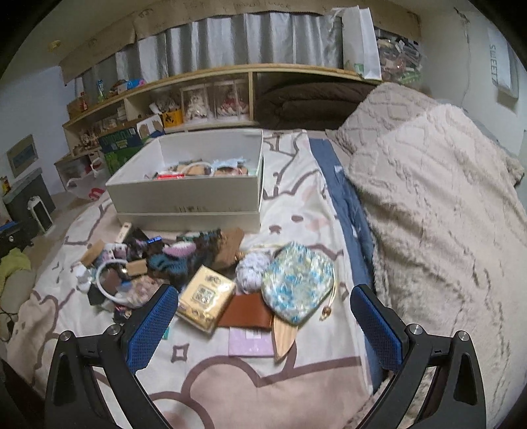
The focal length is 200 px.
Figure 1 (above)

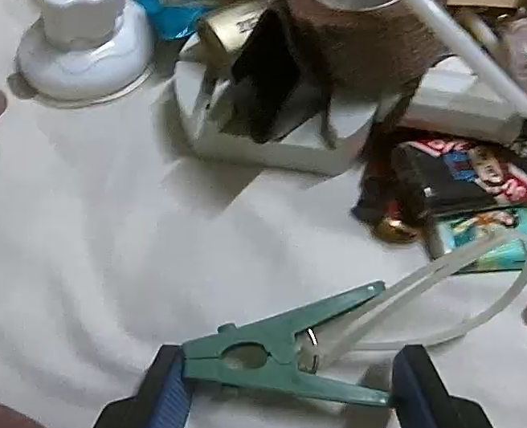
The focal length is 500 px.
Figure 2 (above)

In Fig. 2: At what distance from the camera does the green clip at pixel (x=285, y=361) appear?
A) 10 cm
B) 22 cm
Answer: A)
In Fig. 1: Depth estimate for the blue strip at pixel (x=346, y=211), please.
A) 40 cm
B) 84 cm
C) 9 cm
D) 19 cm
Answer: A)
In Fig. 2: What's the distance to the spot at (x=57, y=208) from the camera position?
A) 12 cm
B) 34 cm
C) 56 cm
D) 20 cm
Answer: A)
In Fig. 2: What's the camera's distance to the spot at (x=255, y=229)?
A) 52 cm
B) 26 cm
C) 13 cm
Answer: C)
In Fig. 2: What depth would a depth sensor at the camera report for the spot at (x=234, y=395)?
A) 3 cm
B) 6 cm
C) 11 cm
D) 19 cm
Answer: C)
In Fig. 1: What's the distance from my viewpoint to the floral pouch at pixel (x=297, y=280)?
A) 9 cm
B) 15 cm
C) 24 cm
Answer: C)
